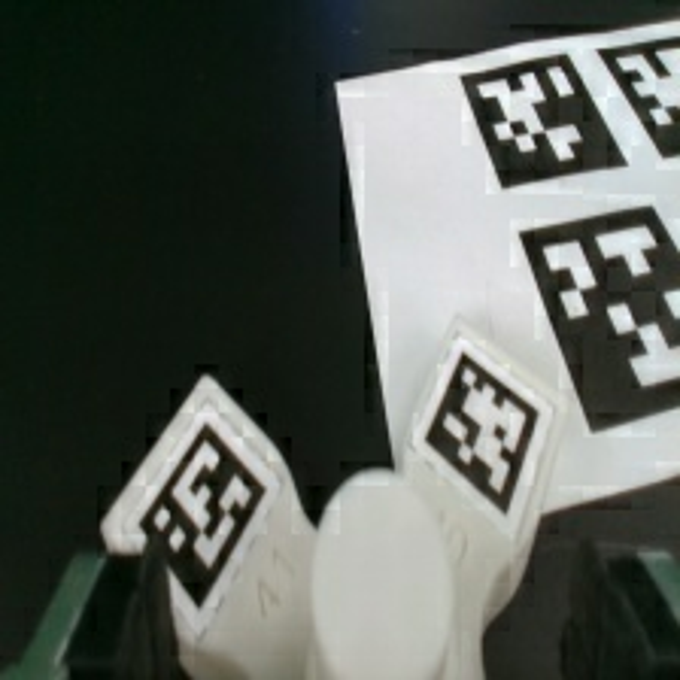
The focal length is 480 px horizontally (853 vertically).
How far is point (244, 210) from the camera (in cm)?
16.9
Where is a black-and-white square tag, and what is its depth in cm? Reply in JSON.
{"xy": [535, 119], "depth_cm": 18.6}
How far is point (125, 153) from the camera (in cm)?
18.7
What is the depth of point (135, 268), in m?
0.158
